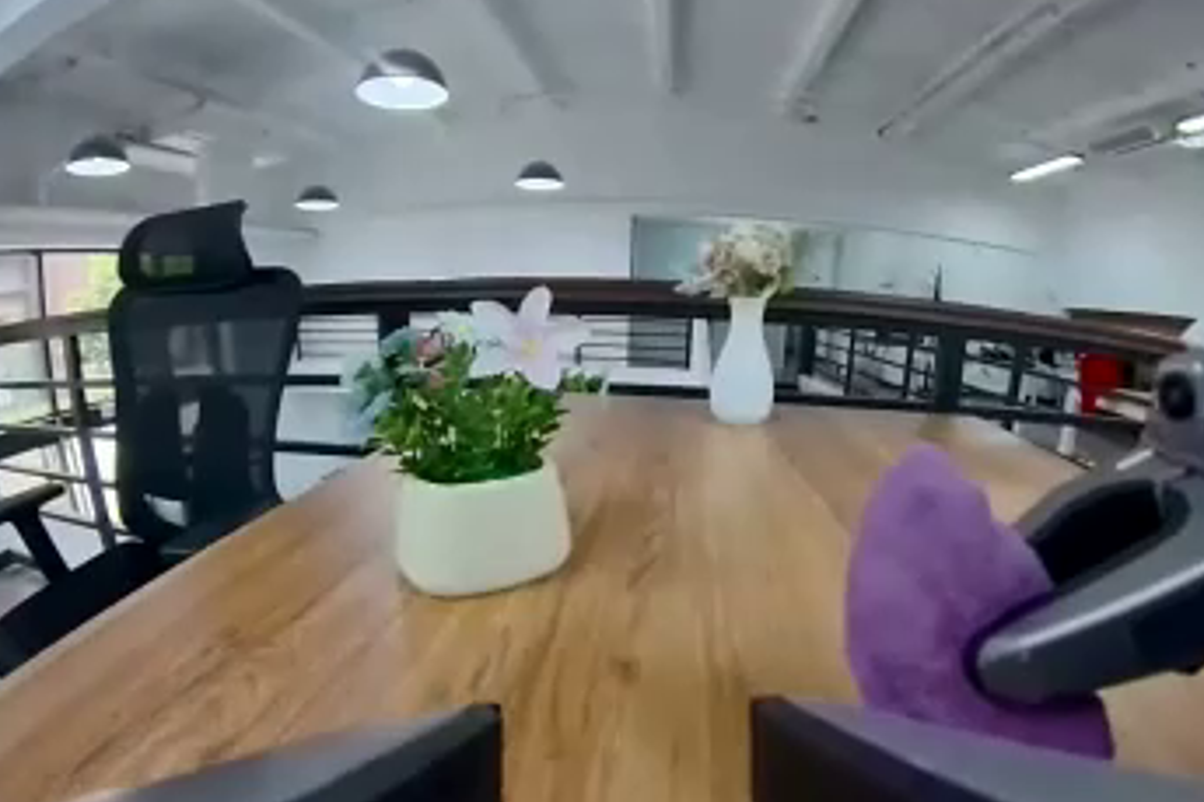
How wide is the small white pot at (502, 534), for grasping purposes (centimeters)?

7.3

Out of the potted plant at (463, 397) and the purple cloth at (936, 569), which is closer in?

purple cloth

what length is the small white pot at (502, 534)
Give it in centimeters.

12.0

